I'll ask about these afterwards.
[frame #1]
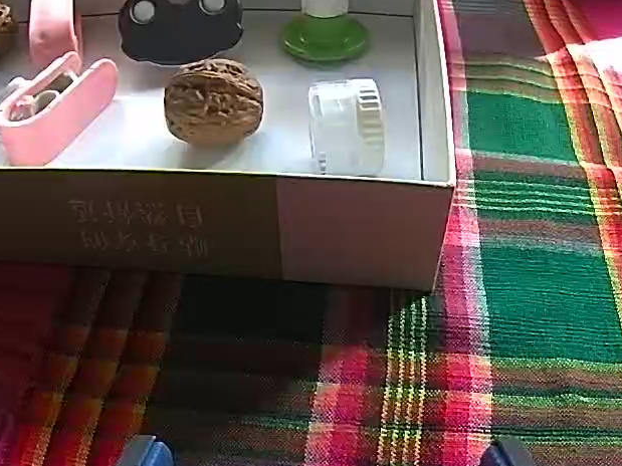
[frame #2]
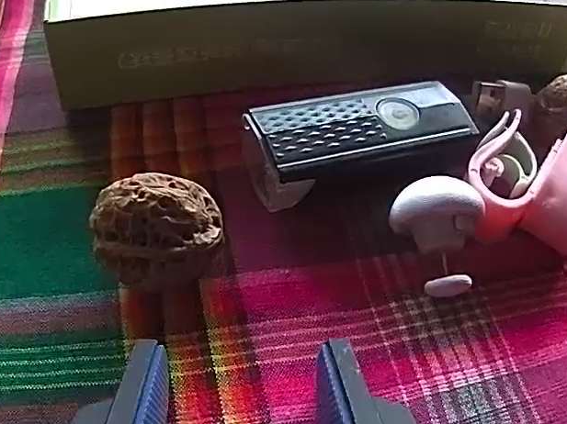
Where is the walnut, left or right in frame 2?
left

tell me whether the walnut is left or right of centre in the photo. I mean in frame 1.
left

